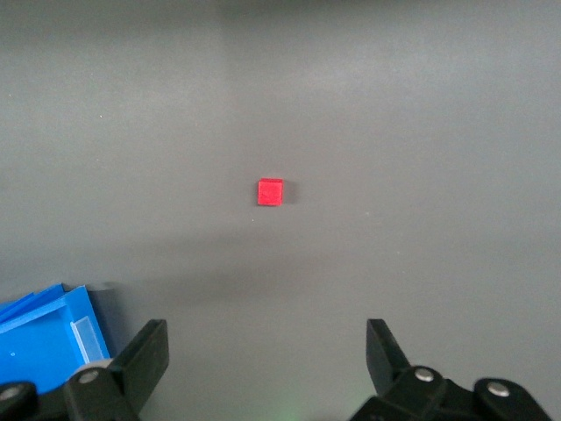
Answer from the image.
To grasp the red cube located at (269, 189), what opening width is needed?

Maybe 4 centimeters.

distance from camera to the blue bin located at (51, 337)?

Its depth is about 62 centimeters.

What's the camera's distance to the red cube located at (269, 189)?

The camera is 54 centimeters from the red cube located at (269, 189).

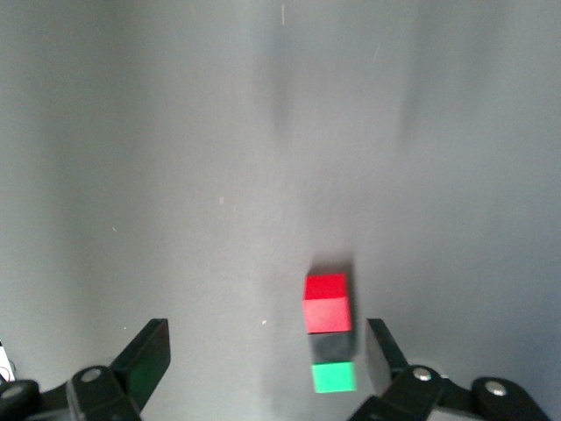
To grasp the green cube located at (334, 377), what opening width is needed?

Maybe 4 centimeters.

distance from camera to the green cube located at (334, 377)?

Its depth is about 32 centimeters.

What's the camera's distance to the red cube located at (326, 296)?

The camera is 29 centimeters from the red cube located at (326, 296).

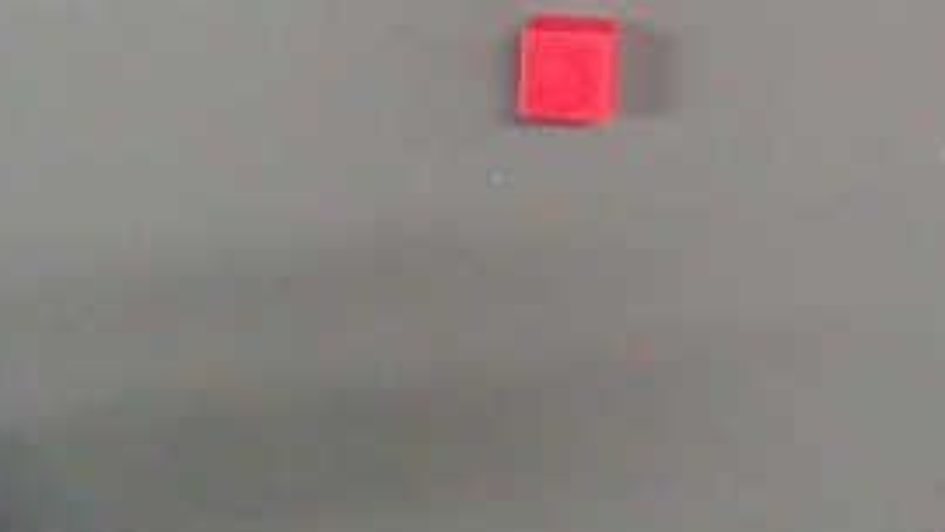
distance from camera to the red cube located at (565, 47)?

Its depth is about 55 centimeters.

